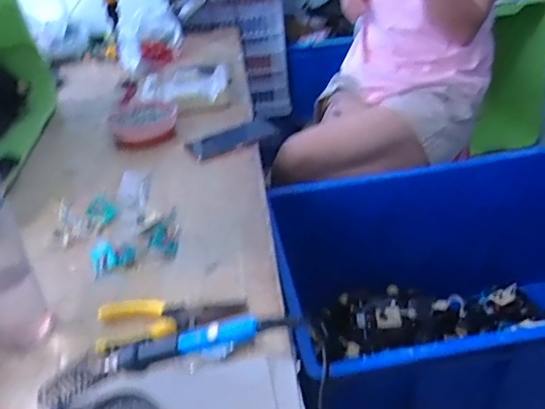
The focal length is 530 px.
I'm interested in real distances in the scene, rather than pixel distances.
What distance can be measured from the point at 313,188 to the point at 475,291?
0.483 metres

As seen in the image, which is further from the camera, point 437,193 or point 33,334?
point 437,193

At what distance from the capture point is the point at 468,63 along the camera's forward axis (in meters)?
1.200

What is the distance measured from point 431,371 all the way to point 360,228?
0.397 metres

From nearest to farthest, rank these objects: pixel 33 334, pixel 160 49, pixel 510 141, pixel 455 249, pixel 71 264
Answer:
pixel 33 334 < pixel 71 264 < pixel 455 249 < pixel 160 49 < pixel 510 141

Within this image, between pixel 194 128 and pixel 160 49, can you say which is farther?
pixel 160 49

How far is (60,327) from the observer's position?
59.1 centimetres

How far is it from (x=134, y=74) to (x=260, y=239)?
76.6 centimetres

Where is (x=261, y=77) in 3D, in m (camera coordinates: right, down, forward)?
(-0.037, -0.424, 1.775)

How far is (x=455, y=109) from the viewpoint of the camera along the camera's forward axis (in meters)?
1.193

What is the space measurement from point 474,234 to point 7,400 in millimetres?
876

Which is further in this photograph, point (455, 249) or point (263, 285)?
point (455, 249)

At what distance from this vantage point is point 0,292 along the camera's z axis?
533 mm

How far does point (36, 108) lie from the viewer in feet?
3.655

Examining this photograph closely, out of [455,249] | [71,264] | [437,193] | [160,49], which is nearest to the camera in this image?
[71,264]

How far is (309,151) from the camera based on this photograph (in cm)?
120.1

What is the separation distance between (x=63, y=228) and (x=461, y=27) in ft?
3.042

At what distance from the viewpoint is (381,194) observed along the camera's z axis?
3.066ft

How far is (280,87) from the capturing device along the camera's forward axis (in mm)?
1787

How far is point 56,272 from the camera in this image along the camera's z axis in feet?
2.190

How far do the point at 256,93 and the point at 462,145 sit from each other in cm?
81.9

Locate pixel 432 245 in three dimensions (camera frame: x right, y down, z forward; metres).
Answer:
(0.320, 0.083, 1.086)

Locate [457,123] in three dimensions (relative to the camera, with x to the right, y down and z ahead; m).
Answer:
(0.409, -0.179, 1.200)
